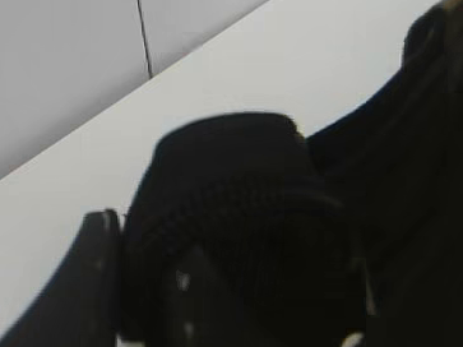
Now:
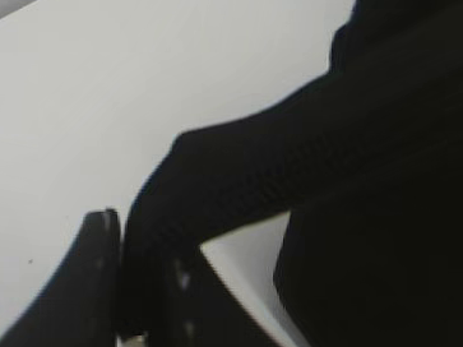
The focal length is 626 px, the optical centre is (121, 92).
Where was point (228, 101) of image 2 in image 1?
hidden
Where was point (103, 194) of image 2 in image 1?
out of view
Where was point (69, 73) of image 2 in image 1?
out of view
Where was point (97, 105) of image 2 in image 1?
out of view
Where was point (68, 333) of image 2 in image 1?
on the gripper
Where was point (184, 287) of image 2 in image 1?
on the gripper
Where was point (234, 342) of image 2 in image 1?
on the gripper
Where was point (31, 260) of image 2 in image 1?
out of view
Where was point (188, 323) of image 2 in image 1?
on the gripper
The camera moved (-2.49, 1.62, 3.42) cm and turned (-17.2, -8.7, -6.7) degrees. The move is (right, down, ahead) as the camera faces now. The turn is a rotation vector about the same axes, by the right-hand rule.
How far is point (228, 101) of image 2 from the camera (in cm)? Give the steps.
Same point in image 1: hidden, so can't triangulate
Depth ≈ 36.0 cm
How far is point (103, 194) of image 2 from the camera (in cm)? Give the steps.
Same point in image 1: out of view, so can't triangulate
Depth ≈ 33.3 cm
